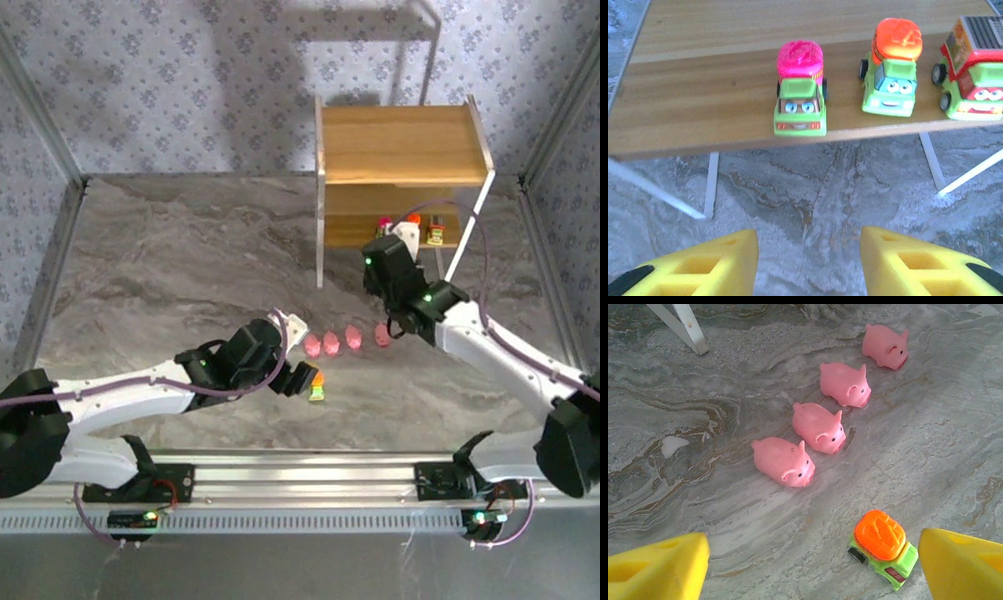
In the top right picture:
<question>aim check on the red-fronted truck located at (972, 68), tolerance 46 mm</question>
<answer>No</answer>
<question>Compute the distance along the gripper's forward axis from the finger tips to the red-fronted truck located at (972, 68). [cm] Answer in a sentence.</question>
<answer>For the fingertips to be even with the red-fronted truck located at (972, 68), the arm must advance 6.5 cm.</answer>
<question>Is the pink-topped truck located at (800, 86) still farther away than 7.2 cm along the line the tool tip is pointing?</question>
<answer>No</answer>
